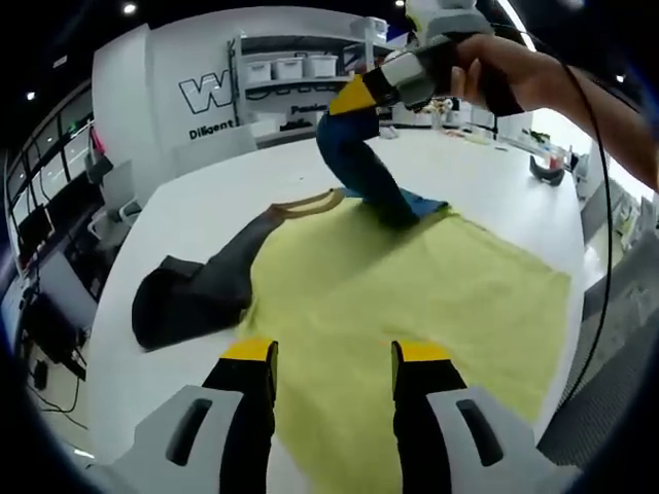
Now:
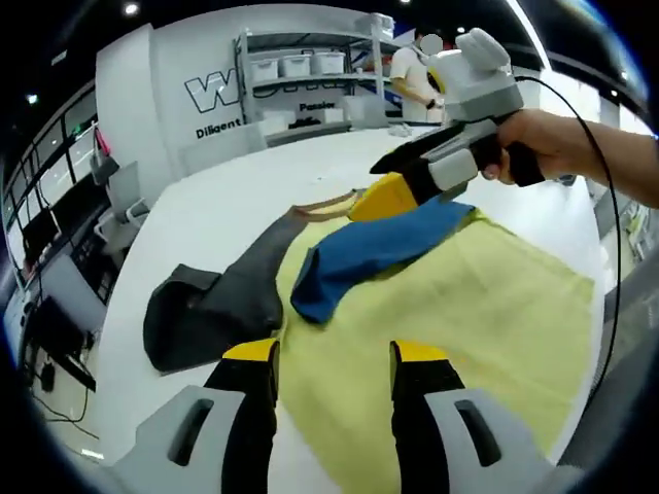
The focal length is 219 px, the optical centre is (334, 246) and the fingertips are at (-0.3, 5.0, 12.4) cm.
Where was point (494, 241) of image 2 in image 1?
[466, 236]
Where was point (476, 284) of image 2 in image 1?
[449, 278]
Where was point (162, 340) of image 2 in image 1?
[148, 321]
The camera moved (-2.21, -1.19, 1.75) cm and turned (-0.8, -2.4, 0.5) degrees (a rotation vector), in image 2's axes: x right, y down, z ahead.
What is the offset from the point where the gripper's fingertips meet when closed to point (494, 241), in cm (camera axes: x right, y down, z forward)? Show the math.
Match in image 1: (466, 236)
Lens distortion: too large to triangulate
Estimated depth ≈ 23.8 cm
Right of the camera ≈ 21.8 cm
Down from the camera ≈ -0.7 cm
From the fingertips = (right, down, depth) - fingertips = (21.8, -0.7, 23.8) - (-0.3, 5.0, 12.4) = (22.1, -5.7, 11.4) cm
Is that point where the fingertips would close? no
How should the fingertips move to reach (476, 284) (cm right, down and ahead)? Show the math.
Match in image 1: (449, 278)
Lens distortion: too large to triangulate
Estimated depth ≈ 18.9 cm
Right of the camera ≈ 14.7 cm
Down from the camera ≈ 3.9 cm
From the fingertips = (right, down, depth) - fingertips = (14.7, 3.9, 18.9) - (-0.3, 5.0, 12.4) = (15.0, -1.1, 6.5) cm
Is that point where the fingertips would close? no
